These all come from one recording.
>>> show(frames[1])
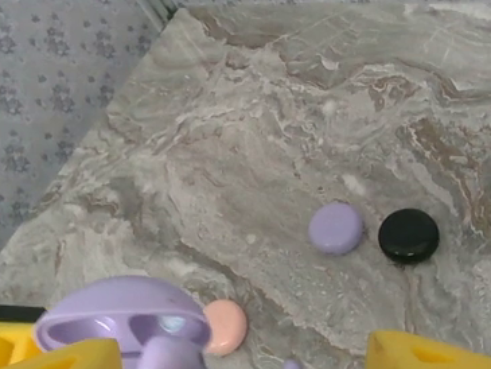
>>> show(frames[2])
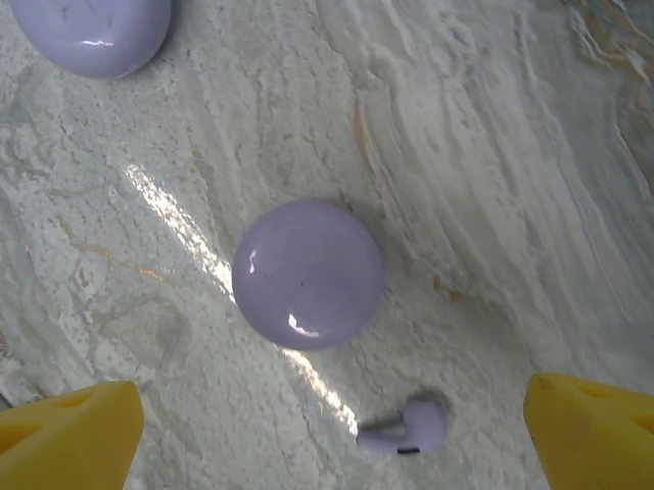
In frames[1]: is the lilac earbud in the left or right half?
left
